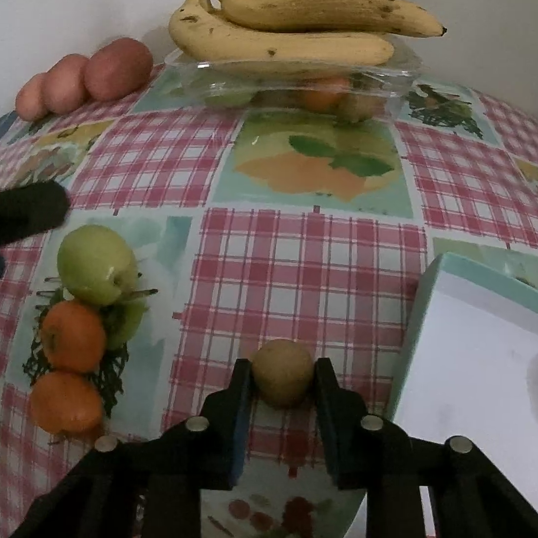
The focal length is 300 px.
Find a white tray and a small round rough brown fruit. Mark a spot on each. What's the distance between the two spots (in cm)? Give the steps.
White tray: at (498, 366), depth ≈ 12.0 cm
Small round rough brown fruit: at (282, 366), depth ≈ 10.9 cm
Difference in the image plane ≈ 11.3 cm
Depth difference = 12.0 - 10.9 = 1.1 cm
Total distance = sqrt(difference in the image plane^2 + depth difference^2) = sqrt(11.3^2 + 1.1^2) = 11.4 cm
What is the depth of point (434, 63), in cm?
23.6
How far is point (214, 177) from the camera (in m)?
0.170
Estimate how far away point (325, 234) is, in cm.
15.1
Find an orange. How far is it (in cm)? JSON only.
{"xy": [71, 329], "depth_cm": 10.8}
